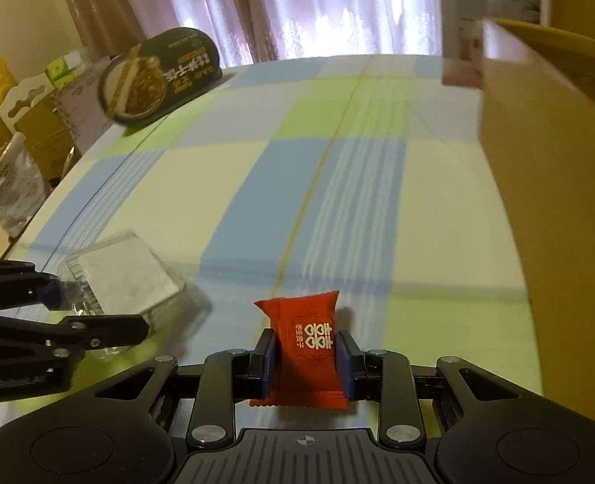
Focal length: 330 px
Am I right that the spot at pixel (389, 6) is closer to the camera than the red candy packet at (306, 345), or not? Reply YES or NO. Answer: NO.
Find out if the dark oval noodle bowl at (160, 74) is farther than 20 cm from the camera
Reply YES or NO. Answer: YES.
Of the spot at pixel (319, 151) and the brown cardboard box at (571, 181), which sits deeper in the scene? Answer: The spot at pixel (319, 151).
Is the distance from the camera to the spot at pixel (162, 90) smaller than the distance from the camera to the spot at pixel (473, 60)? Reply YES or NO. Answer: NO.
is the camera less than 230 cm away from the spot at pixel (259, 34)
Reply YES or NO. Answer: YES.
From the camera's point of view, is the spot at pixel (303, 401) or the spot at pixel (154, 400) farther away? Answer: The spot at pixel (303, 401).
